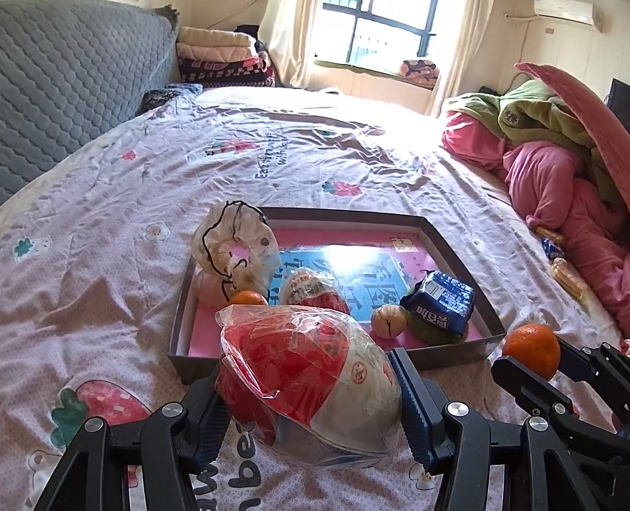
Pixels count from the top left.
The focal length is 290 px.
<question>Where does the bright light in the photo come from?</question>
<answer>Bright daylight comes in through the window at the back, which looks overexposed.</answer>
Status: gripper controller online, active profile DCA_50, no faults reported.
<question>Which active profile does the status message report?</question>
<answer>The active profile is DCA_50.</answer>
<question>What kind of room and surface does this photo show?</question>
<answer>It shows a bedroom, with the items resting on a bed covered by a printed sheet.</answer>
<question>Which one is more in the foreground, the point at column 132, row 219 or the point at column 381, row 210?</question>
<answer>point at column 132, row 219</answer>
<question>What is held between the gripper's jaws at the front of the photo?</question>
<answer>A red and white package in clear plastic</answer>
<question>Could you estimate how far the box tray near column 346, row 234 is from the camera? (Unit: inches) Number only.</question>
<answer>15</answer>
